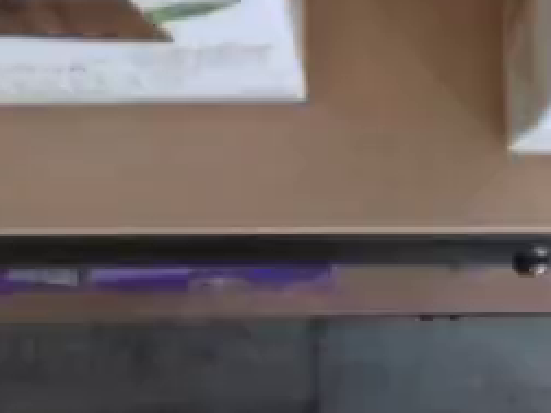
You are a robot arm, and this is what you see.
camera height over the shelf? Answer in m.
0.294 m.
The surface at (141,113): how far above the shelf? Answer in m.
0.000 m.
